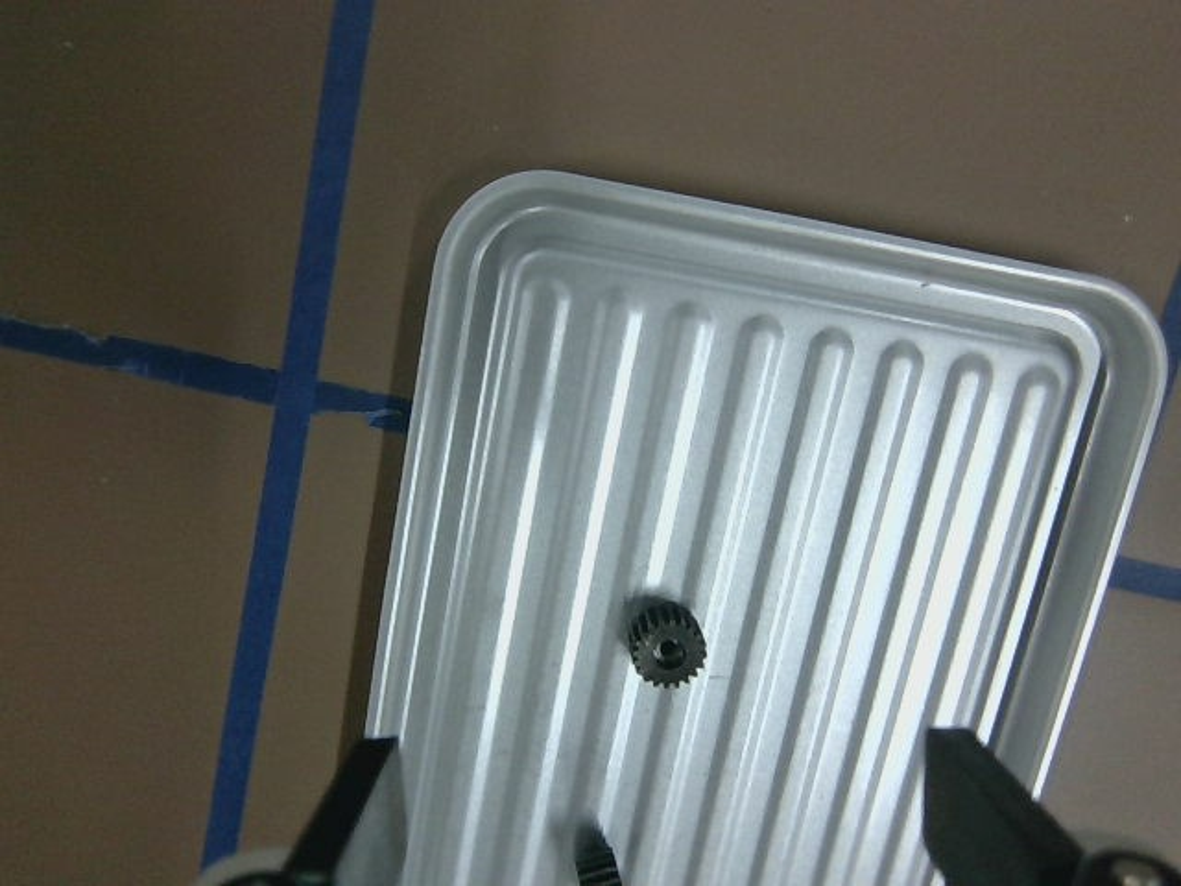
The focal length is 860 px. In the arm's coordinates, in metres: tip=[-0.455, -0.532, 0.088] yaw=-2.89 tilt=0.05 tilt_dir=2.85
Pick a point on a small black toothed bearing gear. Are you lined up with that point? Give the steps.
Small black toothed bearing gear: pixel (667, 645)
Going straight down, the gripper lands at: (622, 597)
Gap right in the image ≈ 0.012 m
Gap up in the image ≈ -0.012 m
Image right, in the arm's axes = (cos(yaw), sin(yaw)) = (cos(-2.89), sin(-2.89)) = (-0.969, -0.249)
Image up, in the arm's axes = (-sin(yaw), cos(yaw)) = (0.249, -0.969)
Move = gap right × image right + gap up × image up = 0.012 × (-0.969, -0.249) + (-0.012) × (0.249, -0.969) = (-0.015, 0.009) m
Target = tip + move = (-0.455, -0.532) + (-0.015, 0.009) = (-0.470, -0.523) m
Length of the move = √((-0.015)² + 0.009²) = 0.017 m
Lined up (within 0.02 m)? 0.017 < 0.02, so yes
